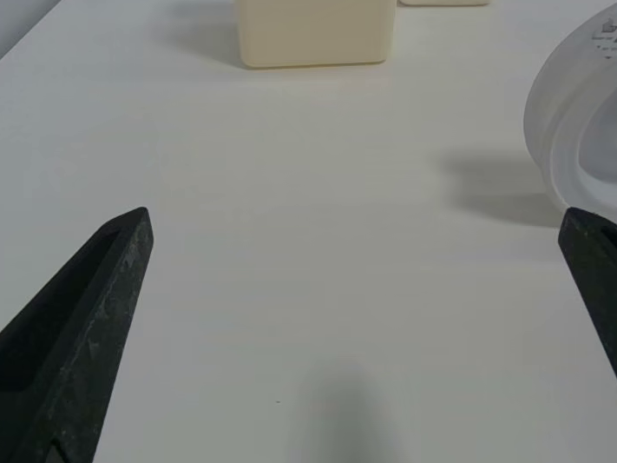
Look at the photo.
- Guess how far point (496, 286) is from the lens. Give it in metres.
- Point (496, 286) sits about 0.250 m away.
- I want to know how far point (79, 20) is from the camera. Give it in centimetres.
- Looks like 48.9 cm.
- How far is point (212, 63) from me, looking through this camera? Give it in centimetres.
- 42.1 cm, roughly.
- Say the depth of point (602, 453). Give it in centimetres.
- The camera is 19.2 cm from point (602, 453).
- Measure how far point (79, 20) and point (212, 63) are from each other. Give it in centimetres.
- About 15.7 cm.
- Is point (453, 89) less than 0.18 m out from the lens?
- No
